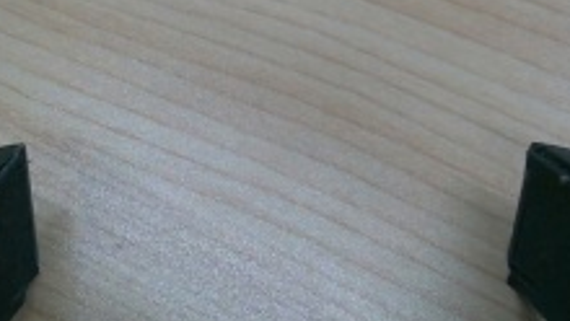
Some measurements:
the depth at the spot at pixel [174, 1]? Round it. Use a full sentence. Measured from the camera, the spot at pixel [174, 1] is 12 cm away.
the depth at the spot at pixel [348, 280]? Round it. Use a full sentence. Measured from the camera, the spot at pixel [348, 280] is 10 cm away.
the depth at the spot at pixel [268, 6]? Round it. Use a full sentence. Measured from the camera, the spot at pixel [268, 6] is 13 cm away.
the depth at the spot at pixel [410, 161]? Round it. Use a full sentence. Measured from the camera, the spot at pixel [410, 161] is 11 cm away.
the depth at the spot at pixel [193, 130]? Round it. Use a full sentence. Measured from the camera, the spot at pixel [193, 130] is 11 cm away.
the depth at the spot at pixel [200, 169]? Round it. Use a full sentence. Measured from the camera, the spot at pixel [200, 169] is 11 cm away.
